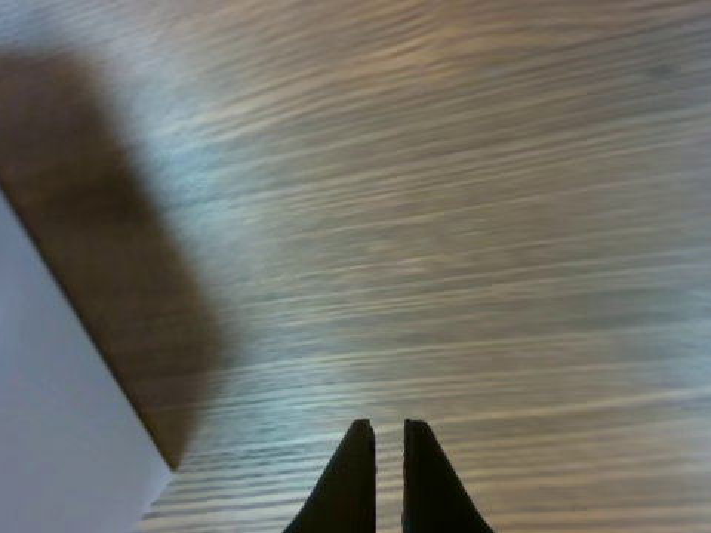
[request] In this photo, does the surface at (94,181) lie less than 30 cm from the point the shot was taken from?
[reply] yes
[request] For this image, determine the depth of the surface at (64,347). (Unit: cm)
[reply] ~19.2 cm
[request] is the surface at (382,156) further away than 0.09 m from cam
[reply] yes
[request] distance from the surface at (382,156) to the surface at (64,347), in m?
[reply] ~0.142 m
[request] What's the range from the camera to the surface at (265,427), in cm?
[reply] ~19.7 cm
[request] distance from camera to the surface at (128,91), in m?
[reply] ~0.169 m
